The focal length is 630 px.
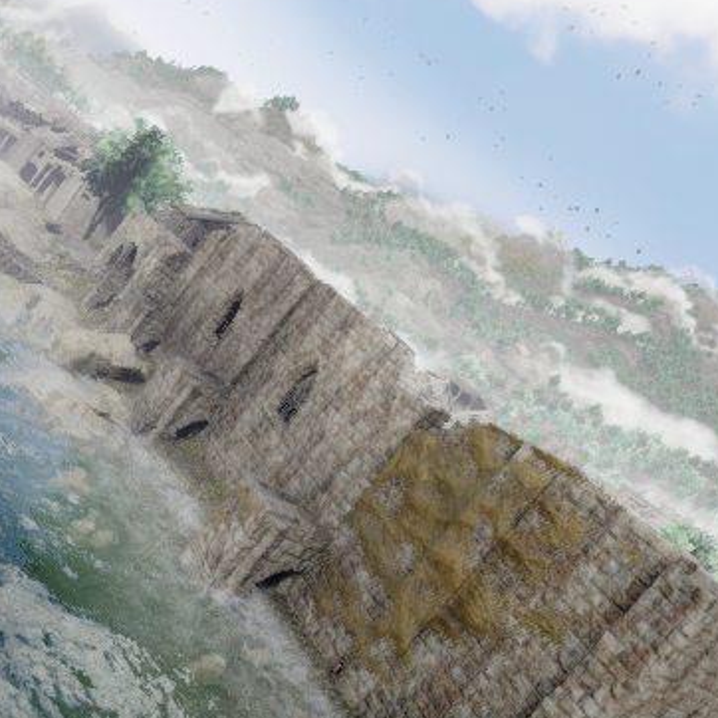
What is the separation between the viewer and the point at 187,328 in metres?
35.0

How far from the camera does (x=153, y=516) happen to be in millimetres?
22824

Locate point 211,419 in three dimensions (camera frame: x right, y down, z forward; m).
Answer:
(-7.12, 2.86, 29.41)

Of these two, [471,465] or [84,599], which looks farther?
[471,465]

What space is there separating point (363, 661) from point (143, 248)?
30993 mm

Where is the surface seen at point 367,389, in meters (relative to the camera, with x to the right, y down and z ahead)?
(0.19, 1.18, 24.78)

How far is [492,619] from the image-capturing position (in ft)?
59.8

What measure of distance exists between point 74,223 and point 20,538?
179 feet

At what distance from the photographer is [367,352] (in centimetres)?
2575

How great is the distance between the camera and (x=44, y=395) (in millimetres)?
24978

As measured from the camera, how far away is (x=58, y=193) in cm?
6618

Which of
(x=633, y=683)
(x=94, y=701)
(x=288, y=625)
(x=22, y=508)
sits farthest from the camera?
(x=288, y=625)

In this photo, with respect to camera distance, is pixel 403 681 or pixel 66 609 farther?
pixel 403 681

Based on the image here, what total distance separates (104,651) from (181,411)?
542 inches

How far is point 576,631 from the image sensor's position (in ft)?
55.9

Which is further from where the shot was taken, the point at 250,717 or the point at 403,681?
the point at 403,681

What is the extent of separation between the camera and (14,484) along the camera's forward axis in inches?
769

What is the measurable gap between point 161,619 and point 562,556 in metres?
11.4

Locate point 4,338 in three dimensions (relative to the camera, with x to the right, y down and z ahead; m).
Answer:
(-17.51, -1.02, 29.13)

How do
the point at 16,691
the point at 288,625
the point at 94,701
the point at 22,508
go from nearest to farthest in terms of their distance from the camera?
1. the point at 16,691
2. the point at 94,701
3. the point at 22,508
4. the point at 288,625

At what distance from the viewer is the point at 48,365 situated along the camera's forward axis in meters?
27.7

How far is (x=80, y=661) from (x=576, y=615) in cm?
1256

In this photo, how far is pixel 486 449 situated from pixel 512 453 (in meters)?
0.80
